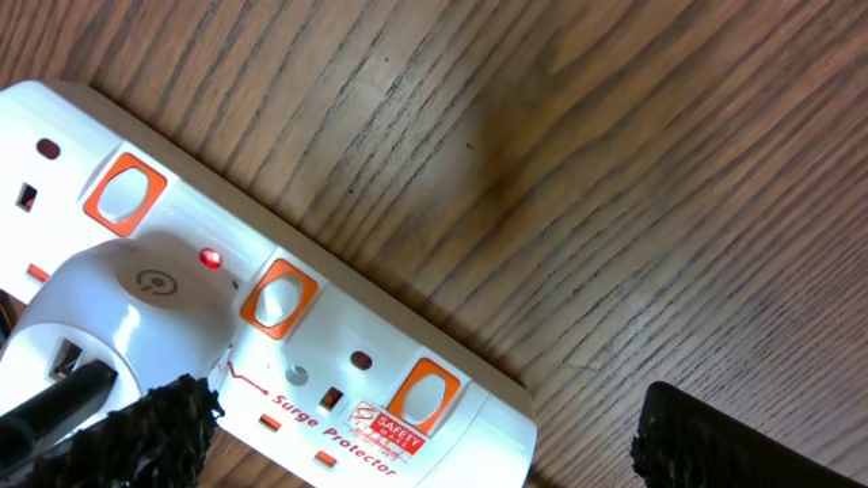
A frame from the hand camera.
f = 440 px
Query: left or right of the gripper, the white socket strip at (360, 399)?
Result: left
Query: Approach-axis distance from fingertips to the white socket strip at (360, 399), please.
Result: 3.3 cm
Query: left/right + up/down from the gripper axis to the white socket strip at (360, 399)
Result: 2.2 cm to the left, 3.1 cm down
